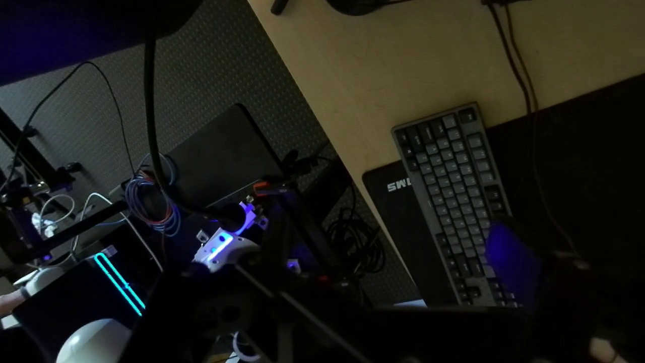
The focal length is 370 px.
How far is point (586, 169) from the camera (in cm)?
51.9
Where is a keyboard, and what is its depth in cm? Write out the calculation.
Location: (442, 141)
Edges: (428, 225), (506, 200)
Size in the image = √((506 − 428)² + (225 − 200)²) = 82 px
True size ≈ 12.8 cm
Depth = focal length × true size / size in the image = 370 × 12.8 / 82 = 57.8 cm
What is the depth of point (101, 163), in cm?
218.5
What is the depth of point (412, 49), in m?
0.543
